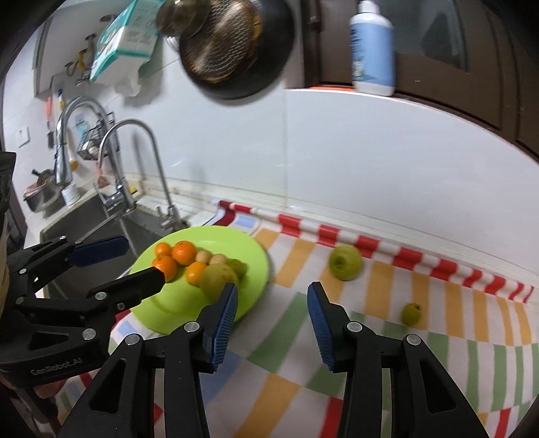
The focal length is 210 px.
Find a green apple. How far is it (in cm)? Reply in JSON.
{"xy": [345, 263], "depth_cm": 26.1}
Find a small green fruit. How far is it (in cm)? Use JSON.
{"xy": [411, 313], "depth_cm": 19.9}
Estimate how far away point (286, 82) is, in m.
0.250
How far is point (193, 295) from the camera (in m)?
0.260
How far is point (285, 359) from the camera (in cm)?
19.3
